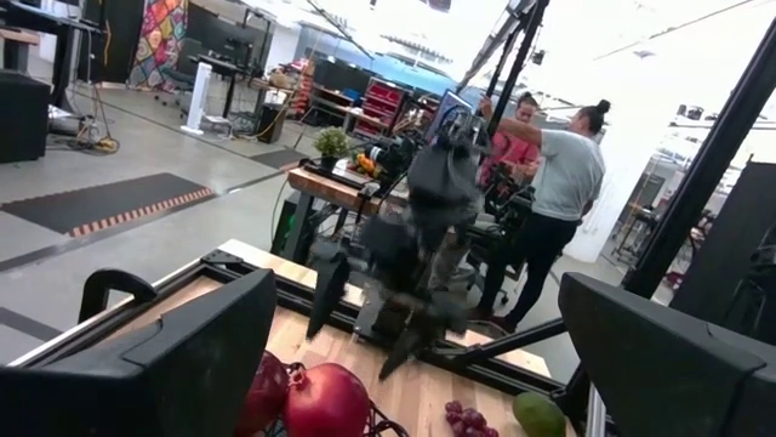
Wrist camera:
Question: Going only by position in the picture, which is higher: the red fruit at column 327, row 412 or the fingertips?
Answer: The fingertips.

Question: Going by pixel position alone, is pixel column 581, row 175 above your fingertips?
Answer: Yes.

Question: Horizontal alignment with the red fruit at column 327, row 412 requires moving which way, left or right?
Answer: Left.

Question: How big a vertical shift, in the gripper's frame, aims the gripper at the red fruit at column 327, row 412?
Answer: Down by 0.216 m.

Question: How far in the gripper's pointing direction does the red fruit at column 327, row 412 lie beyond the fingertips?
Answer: 0.166 m.

